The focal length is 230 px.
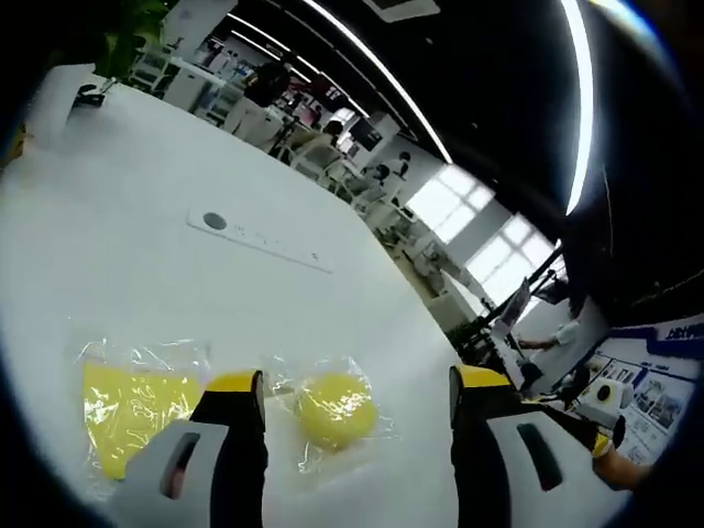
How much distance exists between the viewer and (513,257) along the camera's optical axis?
4012 mm

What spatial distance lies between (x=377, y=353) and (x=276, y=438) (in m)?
0.240

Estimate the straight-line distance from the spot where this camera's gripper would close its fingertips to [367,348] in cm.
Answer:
25.2

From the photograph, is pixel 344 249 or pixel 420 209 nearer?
pixel 344 249

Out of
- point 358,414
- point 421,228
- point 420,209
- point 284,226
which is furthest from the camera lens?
point 420,209

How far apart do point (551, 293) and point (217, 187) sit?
194.1 centimetres

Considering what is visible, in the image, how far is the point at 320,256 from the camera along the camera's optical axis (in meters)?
0.485

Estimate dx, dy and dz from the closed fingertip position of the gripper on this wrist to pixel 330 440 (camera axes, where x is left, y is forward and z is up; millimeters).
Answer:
(21, 42, -109)

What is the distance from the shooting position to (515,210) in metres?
4.204

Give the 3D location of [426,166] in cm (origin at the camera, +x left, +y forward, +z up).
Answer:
(-183.3, 558.9, 257.3)

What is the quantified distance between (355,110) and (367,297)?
22.297 feet

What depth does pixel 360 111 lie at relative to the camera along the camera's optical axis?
5655mm

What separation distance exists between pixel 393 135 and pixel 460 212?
304.3 centimetres

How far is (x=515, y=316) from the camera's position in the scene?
2.665 feet

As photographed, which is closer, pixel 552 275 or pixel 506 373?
pixel 506 373

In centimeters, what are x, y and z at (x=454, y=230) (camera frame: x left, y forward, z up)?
(-222.9, 493.9, 76.6)

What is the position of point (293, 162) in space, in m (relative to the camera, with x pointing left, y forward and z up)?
(0.680, 2.262, 1.089)

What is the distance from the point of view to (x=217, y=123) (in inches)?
79.04

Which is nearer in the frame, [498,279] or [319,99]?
[319,99]

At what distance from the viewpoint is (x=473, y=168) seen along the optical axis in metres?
4.829

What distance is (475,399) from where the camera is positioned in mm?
70

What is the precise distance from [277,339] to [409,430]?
0.743 ft

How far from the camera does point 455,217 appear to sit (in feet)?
16.384

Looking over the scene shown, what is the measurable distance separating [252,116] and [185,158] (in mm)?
2290

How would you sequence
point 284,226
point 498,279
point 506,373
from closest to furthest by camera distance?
point 284,226, point 506,373, point 498,279

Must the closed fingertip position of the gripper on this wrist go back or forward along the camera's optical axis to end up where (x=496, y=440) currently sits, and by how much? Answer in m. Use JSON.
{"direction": "back", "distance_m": 0.080}

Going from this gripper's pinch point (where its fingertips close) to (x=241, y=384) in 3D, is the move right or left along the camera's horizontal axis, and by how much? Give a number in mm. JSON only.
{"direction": "left", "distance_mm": 48}
